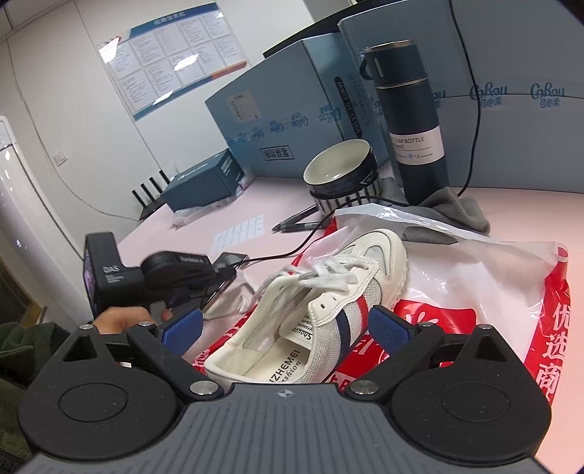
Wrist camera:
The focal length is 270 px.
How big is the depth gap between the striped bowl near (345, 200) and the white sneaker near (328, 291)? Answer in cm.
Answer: Depth difference is 16 cm.
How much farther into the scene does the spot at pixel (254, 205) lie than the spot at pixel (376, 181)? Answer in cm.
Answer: The spot at pixel (254, 205) sits 25 cm further back.
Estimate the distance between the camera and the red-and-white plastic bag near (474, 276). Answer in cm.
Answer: Estimated at 20 cm.
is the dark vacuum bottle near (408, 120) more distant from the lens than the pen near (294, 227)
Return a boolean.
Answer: False
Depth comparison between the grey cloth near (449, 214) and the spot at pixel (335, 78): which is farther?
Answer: The spot at pixel (335, 78) is more distant.
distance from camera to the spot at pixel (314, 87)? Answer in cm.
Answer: I'd estimate 41 cm.
